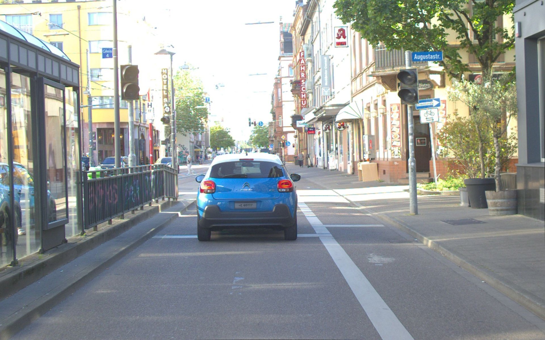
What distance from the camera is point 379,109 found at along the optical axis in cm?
4367

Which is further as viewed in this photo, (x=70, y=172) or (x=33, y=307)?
(x=70, y=172)

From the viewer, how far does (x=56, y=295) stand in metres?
9.83

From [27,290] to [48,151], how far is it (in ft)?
8.01

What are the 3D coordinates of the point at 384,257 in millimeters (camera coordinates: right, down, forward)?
(1589, 1263, 13563)

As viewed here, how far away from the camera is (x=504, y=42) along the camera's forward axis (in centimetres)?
3018

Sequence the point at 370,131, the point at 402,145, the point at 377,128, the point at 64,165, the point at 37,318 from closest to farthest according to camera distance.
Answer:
the point at 37,318 → the point at 64,165 → the point at 402,145 → the point at 377,128 → the point at 370,131

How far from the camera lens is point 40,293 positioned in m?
9.94

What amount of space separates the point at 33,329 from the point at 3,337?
744 mm

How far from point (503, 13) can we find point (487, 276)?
748 inches

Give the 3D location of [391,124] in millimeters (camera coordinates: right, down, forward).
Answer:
(4941, -1729, 39920)

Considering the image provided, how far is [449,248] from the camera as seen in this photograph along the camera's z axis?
1417 cm

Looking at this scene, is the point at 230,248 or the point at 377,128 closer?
the point at 230,248

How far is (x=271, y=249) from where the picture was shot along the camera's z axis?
48.7 feet

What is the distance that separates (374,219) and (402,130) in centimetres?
1673

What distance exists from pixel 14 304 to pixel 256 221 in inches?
269

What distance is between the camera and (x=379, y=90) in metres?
43.4

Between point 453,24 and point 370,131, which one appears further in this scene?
point 370,131

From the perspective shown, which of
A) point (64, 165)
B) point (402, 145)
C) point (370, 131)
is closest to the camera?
point (64, 165)

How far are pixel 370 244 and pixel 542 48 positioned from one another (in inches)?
217

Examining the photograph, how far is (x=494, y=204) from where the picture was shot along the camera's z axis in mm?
22087

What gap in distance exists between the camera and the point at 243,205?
15.6 metres

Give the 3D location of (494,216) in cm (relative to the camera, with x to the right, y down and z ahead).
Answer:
(431, 96, 1873)
